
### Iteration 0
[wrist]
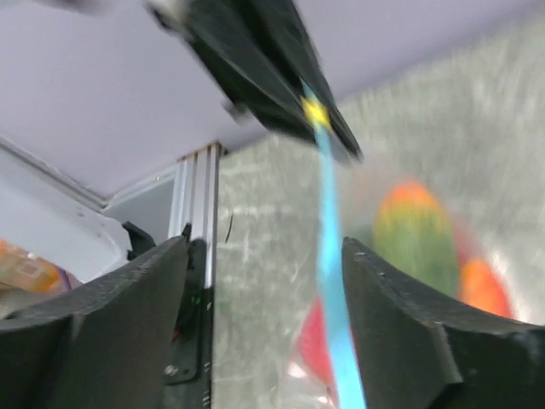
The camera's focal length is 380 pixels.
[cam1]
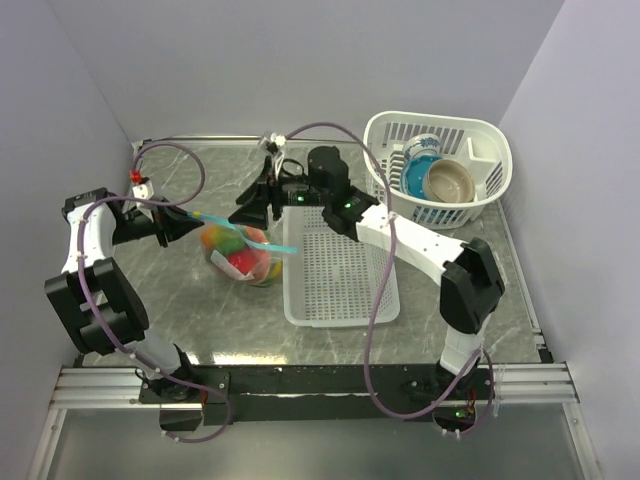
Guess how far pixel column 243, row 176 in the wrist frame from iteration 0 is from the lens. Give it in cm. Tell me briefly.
Looks like 60.7 cm.
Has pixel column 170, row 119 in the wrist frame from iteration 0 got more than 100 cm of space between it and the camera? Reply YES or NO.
NO

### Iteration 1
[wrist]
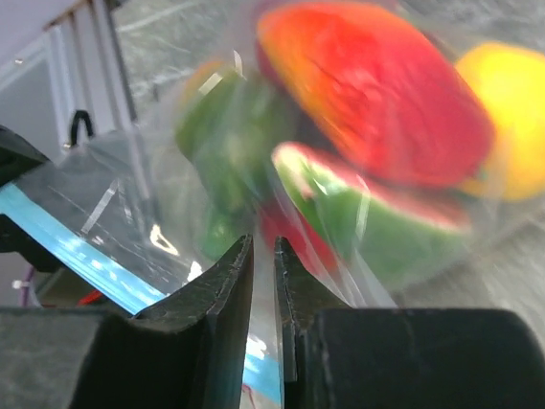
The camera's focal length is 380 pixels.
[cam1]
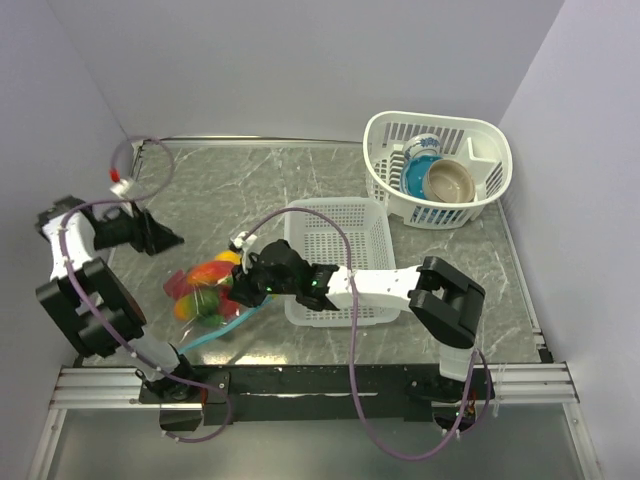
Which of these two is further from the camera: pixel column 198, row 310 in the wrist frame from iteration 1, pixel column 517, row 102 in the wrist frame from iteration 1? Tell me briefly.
It's pixel column 517, row 102 in the wrist frame from iteration 1.
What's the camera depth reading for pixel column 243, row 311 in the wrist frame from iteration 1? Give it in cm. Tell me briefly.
Pixel column 243, row 311 in the wrist frame from iteration 1 sits about 12.2 cm away.
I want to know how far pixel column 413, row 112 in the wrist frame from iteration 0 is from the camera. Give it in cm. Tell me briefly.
Estimated at 50.1 cm.
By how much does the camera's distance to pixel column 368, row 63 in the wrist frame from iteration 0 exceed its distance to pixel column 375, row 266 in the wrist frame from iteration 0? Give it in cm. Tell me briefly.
It's 45.2 cm farther away.
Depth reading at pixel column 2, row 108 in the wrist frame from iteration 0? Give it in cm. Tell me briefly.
That's 59.2 cm.
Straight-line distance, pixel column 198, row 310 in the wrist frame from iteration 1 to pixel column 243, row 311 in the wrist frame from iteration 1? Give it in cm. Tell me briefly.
Around 4.6 cm, point to point.
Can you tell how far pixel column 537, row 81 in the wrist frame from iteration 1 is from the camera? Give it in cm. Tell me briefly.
That's 15.4 cm.
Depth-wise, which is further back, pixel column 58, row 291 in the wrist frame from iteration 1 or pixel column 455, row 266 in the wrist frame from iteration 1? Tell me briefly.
The farther one is pixel column 58, row 291 in the wrist frame from iteration 1.
